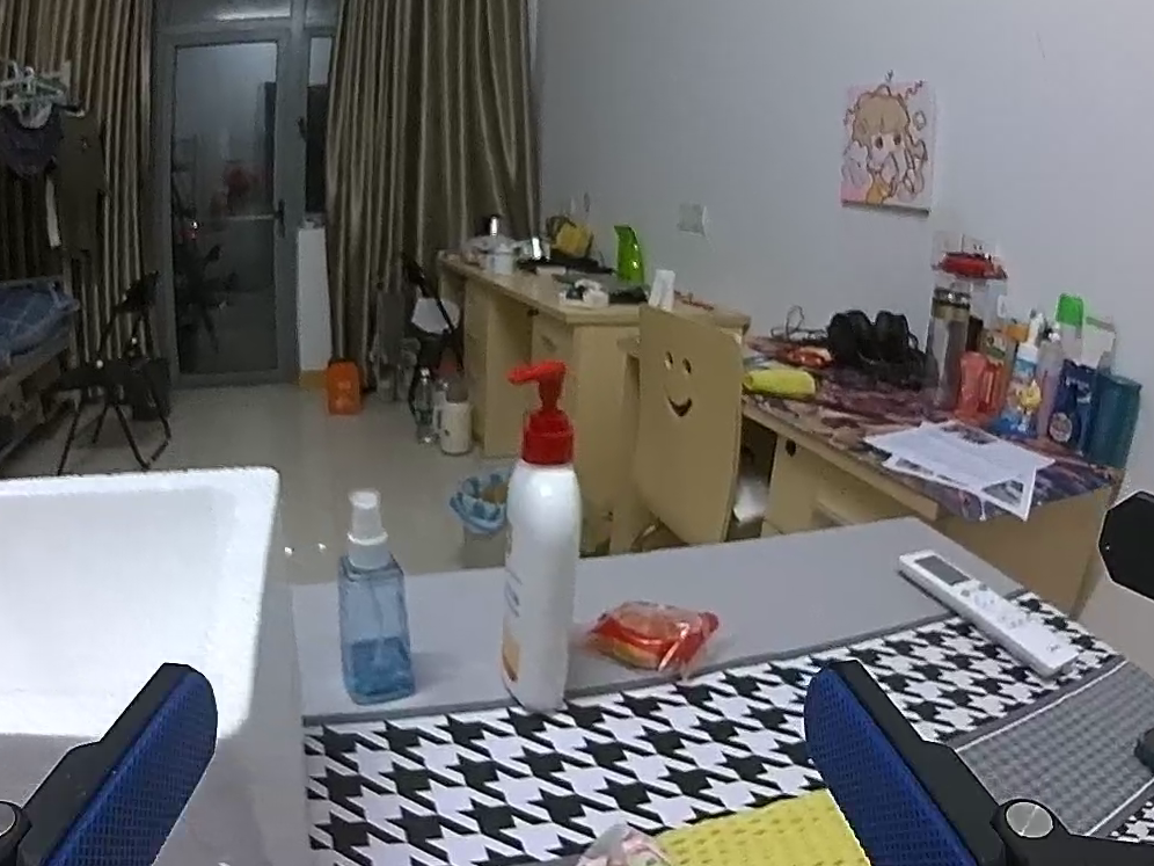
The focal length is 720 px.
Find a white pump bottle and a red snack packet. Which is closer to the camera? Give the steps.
White pump bottle: at (540, 567), depth: about 36.7 cm
Red snack packet: at (652, 633), depth: about 44.1 cm
Comparison: 36.7 < 44.1
Closer: white pump bottle
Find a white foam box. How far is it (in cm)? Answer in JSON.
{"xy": [63, 648], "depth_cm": 29.5}
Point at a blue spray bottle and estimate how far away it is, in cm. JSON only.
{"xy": [377, 615], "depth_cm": 38.5}
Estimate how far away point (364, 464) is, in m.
2.76
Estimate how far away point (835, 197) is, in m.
1.56
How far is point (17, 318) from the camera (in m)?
2.64
